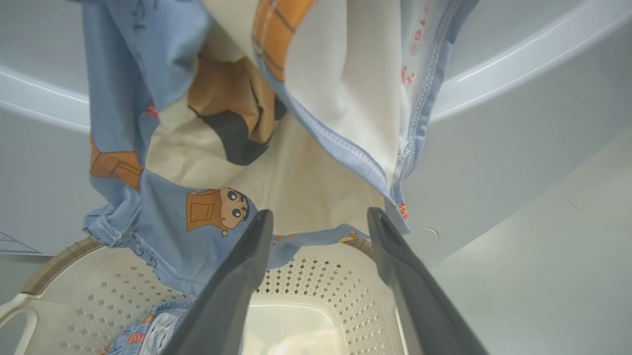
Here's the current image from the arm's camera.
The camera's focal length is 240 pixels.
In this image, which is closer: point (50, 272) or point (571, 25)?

point (50, 272)

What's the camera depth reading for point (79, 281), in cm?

19.1

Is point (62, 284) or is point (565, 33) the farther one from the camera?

point (565, 33)

